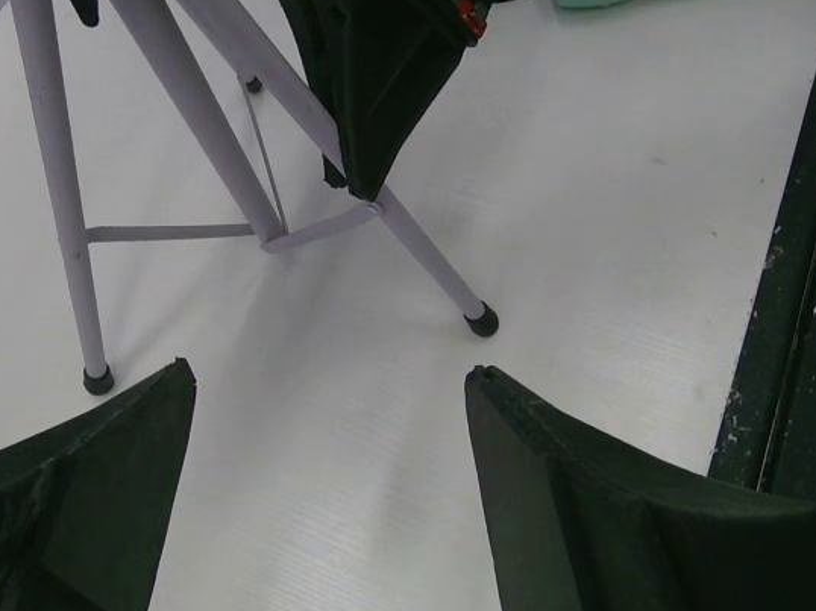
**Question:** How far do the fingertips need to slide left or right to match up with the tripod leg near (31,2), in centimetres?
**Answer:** 11.1 centimetres to the left.

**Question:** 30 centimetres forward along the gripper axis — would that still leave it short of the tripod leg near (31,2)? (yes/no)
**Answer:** No.

